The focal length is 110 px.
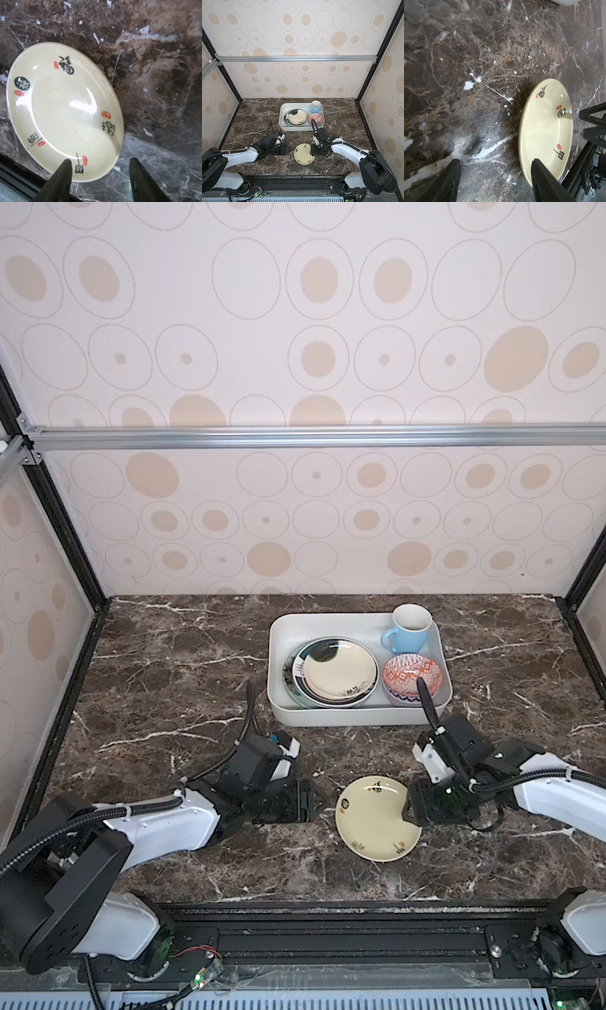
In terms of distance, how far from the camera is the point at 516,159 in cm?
15.1

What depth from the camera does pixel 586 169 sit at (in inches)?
12.64

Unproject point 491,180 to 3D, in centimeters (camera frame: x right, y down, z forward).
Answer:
(-1.6, 8.2, 12.4)

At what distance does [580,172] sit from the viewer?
31.4cm

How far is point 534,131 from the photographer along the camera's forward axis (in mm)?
172

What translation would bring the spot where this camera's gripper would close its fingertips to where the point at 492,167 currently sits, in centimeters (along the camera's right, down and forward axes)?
(-0.5, 1.8, 3.2)

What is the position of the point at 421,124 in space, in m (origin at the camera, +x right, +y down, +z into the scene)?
(-0.063, 0.017, 0.081)

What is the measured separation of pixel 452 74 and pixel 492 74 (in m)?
0.044

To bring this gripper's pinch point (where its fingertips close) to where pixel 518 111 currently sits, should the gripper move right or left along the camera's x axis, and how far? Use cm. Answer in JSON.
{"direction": "right", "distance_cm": 2.6}

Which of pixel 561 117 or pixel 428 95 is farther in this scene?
pixel 561 117

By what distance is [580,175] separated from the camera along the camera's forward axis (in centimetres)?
31.6

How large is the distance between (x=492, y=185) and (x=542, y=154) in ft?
0.310

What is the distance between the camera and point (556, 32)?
22.4 cm

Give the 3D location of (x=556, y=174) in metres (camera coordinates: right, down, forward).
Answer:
(0.082, 0.110, 0.189)

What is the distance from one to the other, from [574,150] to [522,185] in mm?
200

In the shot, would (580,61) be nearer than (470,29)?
No

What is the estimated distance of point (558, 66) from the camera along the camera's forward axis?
23.1 centimetres

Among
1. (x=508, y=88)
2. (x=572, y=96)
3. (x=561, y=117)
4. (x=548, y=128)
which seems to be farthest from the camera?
(x=572, y=96)

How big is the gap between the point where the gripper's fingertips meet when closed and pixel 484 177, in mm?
37

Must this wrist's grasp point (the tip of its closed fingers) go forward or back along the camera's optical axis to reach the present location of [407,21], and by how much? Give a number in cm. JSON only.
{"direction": "back", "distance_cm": 1.9}

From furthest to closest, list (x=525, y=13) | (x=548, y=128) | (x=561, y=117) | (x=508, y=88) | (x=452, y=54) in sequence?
1. (x=561, y=117)
2. (x=548, y=128)
3. (x=525, y=13)
4. (x=508, y=88)
5. (x=452, y=54)

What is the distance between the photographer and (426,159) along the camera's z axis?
83 millimetres

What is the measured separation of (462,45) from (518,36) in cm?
8.3

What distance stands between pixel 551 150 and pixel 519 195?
87 mm

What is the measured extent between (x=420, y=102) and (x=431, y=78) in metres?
0.019

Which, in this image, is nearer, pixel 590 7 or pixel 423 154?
pixel 423 154

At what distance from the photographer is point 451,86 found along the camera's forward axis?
0.095 metres
